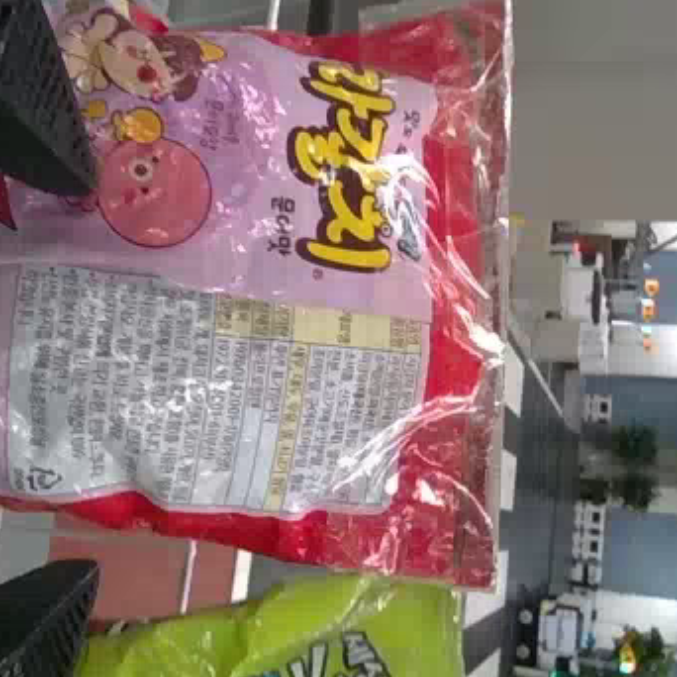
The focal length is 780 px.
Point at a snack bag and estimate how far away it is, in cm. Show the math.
Location: (238, 347)
Edge pixels: (123, 527), (135, 11)
Size in pixels = sqrt((135 - 123)**2 + (527 - 11)**2) = 516 px
Actual size ~ 12.9 cm
Depth = focal length * actual size / size in pixels = 780 * 12.9 / 516 = 19.5 cm
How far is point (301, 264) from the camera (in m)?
0.19
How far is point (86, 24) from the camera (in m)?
0.18
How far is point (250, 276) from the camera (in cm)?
18.8
